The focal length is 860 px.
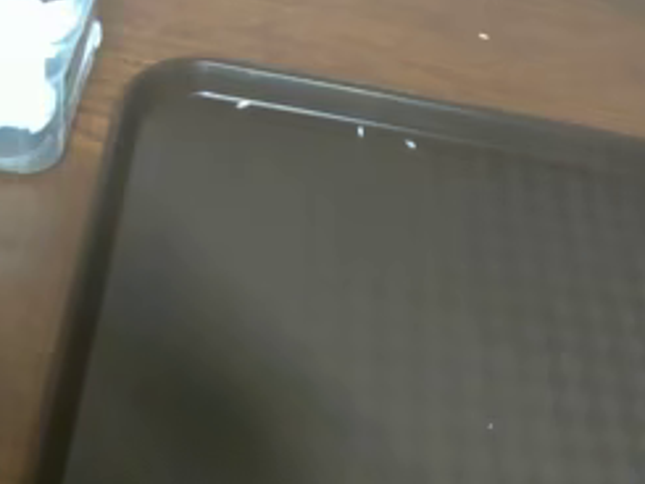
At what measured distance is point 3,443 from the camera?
34.0 cm

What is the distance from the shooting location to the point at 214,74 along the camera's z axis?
0.477m

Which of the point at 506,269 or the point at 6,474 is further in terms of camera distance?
the point at 506,269

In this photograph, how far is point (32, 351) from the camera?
0.365 metres

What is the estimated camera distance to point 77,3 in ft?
1.182

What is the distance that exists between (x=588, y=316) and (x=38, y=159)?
287 mm

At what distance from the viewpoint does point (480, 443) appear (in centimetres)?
38.5

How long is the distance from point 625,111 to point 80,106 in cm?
33.4

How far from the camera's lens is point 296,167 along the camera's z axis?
0.457 metres

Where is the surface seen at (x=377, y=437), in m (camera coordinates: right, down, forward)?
(0.024, 0.086, 0.376)

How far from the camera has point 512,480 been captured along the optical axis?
14.90 inches

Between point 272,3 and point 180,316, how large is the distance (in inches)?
9.21

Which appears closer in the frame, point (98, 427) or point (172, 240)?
point (98, 427)

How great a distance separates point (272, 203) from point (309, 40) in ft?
0.431

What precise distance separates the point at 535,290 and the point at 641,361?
0.203 feet

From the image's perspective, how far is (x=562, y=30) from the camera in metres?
0.582

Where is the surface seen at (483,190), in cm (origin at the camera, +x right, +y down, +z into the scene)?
(8.8, -2.9, 47.7)

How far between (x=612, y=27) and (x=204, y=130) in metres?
0.311

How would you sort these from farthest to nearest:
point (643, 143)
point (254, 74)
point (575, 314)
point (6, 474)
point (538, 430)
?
point (643, 143)
point (254, 74)
point (575, 314)
point (538, 430)
point (6, 474)

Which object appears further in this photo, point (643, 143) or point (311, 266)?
point (643, 143)

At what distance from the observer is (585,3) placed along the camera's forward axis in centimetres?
60.7

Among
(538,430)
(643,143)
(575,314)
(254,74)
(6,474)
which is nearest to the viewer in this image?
(6,474)

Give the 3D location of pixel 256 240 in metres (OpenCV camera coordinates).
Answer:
(-0.033, -0.001, 0.424)
